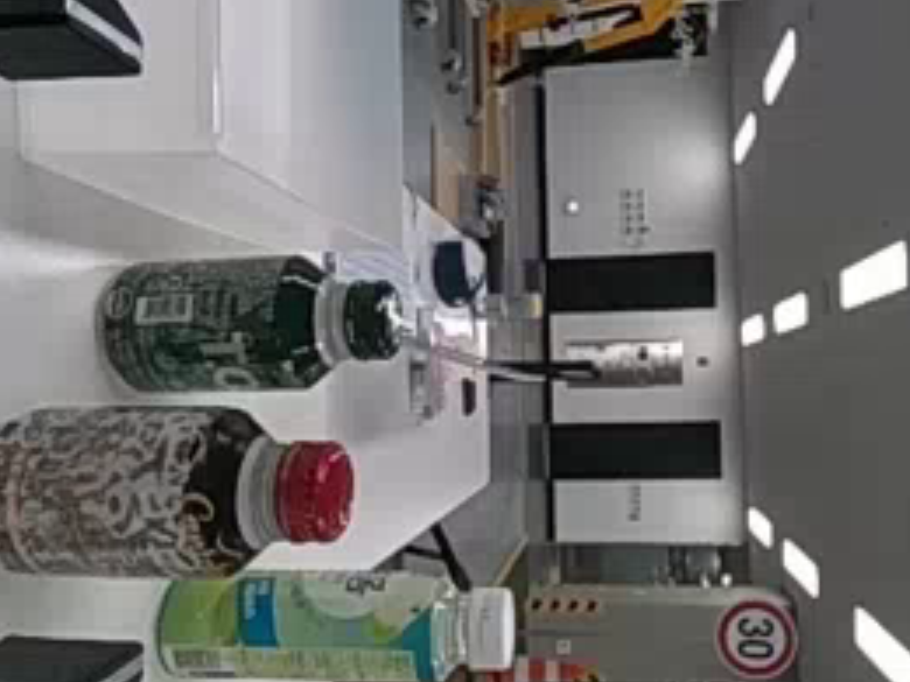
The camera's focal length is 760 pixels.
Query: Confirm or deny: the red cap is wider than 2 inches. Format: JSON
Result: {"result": false}
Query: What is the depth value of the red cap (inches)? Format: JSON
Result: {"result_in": 10.9}
